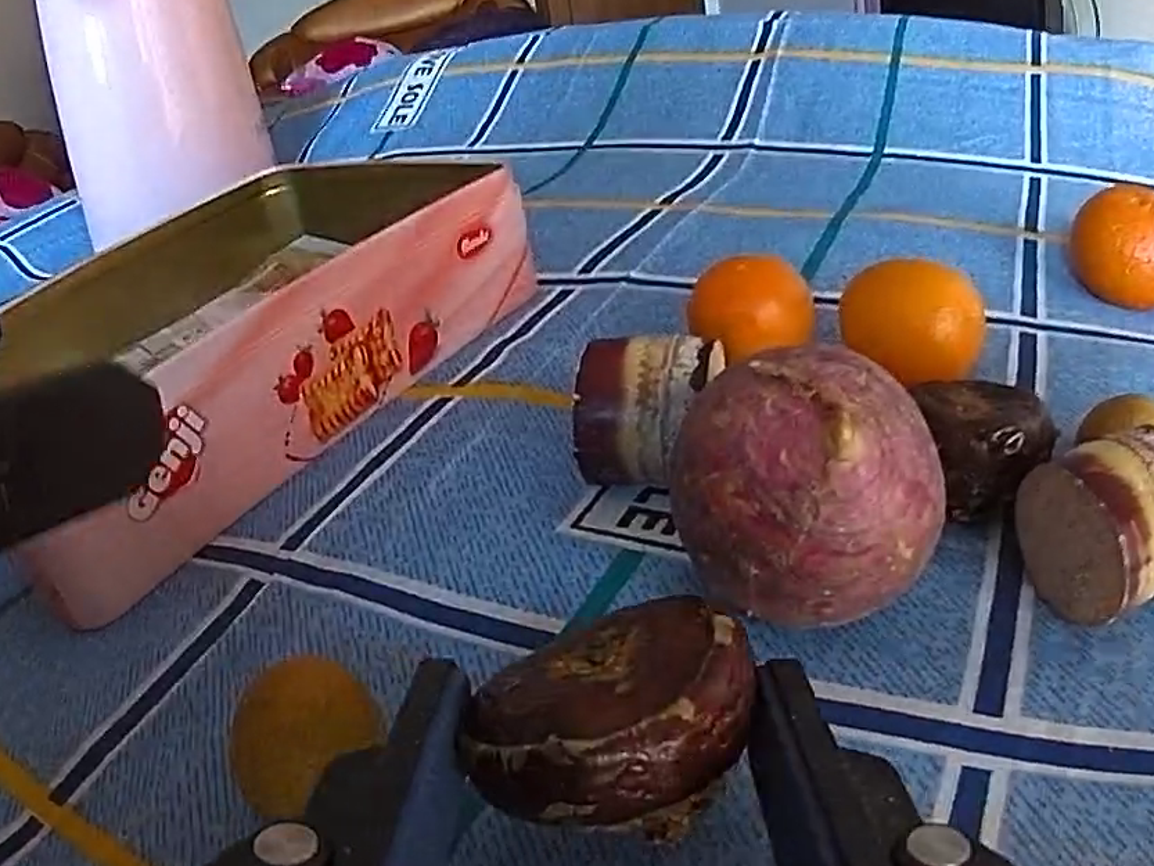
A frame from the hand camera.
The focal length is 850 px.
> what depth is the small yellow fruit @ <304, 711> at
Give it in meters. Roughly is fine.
~0.13 meters
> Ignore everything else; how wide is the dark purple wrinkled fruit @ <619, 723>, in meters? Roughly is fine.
~0.03 meters
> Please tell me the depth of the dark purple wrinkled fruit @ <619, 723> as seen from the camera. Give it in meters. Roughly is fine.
~0.10 meters
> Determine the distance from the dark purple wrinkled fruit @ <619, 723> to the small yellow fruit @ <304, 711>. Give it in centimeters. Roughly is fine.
~6 centimeters
